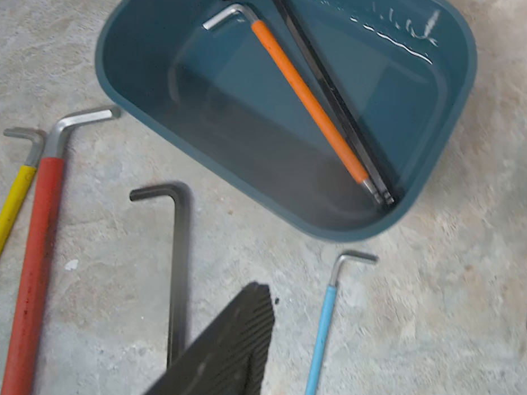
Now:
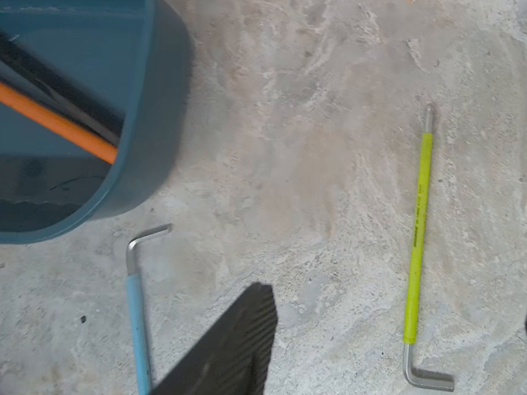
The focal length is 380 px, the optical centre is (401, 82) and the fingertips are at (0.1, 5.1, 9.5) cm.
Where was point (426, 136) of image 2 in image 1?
out of view
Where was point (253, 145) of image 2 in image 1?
[474, 223]
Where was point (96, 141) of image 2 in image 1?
[345, 147]
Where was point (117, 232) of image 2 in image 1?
[330, 238]
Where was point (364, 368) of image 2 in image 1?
out of view
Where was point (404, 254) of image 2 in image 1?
out of view
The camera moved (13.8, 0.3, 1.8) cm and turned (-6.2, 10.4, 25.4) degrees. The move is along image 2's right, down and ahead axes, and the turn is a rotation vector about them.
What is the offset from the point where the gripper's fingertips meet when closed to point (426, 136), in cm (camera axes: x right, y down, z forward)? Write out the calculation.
In image 1: out of view, so can't triangulate
Depth by eye ≈ 26.6 cm
Right of the camera ≈ 1.8 cm
Down from the camera ≈ 3.5 cm
Offset = (right, down, depth) − fingertips = (1.8, 3.5, 26.6) − (0.1, 5.1, 9.5) = (1.7, -1.6, 17.1) cm
Between the fingers? no
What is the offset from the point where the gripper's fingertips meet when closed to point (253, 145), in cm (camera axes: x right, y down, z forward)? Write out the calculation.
In image 1: (474, 223)
Lens distortion: small
Without the rotation = (474, 223) rotated by (6.2, -10.4, -25.4) degrees = (447, 148)
Disparity in x = 447 − 253 = 194 px
Pixels from centre = 447 − 401 = 46 px
Depth = (focal length × move right − pixels from centre × move ahead) / disparity = (380 × 13.8 − 46 × 1.8) / 194 = (5244 − 82.8) / 194 = 5161.2 / 194 = 26.6 cm
Right of the camera ≈ -10.3 cm
Down from the camera ≈ 4.1 cm
Offset = (right, down, depth) − fingertips = (-10.3, 4.1, 26.6) − (0.1, 5.1, 9.5) = (-10.4, -1.0, 17.1) cm
Between the fingers? no
